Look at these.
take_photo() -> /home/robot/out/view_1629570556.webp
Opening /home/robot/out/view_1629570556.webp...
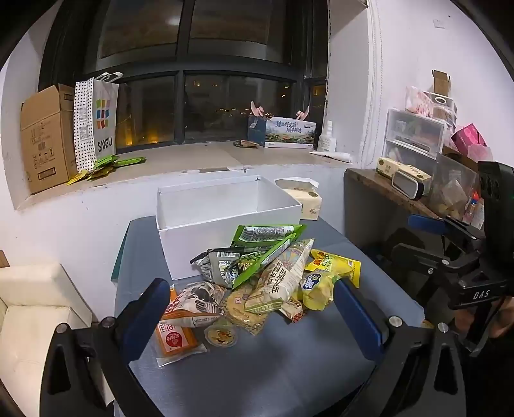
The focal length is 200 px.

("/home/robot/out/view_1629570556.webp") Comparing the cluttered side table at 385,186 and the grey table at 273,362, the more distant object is the cluttered side table.
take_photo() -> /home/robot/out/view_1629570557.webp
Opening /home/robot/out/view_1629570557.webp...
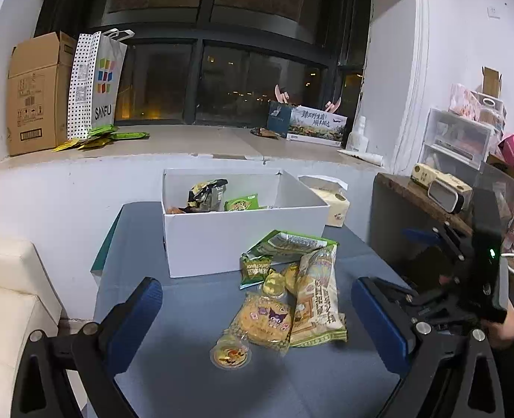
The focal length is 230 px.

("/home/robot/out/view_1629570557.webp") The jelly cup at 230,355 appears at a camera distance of 222 mm.
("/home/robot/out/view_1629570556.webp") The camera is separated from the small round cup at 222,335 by 243 mm.
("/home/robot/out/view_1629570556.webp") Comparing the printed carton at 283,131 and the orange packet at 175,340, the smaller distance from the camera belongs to the orange packet.
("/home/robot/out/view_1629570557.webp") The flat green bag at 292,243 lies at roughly 345 mm from the camera.
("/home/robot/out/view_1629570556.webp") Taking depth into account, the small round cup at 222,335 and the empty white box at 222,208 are 364 mm apart.
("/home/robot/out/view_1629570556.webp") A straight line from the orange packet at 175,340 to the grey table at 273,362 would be 145 mm long.
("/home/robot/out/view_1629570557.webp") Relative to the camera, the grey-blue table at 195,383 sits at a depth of 198 mm.
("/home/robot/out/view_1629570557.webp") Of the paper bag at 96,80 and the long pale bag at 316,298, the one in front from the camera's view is the long pale bag.
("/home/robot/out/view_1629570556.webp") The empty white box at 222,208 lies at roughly 547 mm from the camera.
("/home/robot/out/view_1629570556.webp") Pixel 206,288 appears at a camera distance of 245 mm.
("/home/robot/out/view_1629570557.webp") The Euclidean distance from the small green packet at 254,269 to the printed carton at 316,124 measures 793 mm.
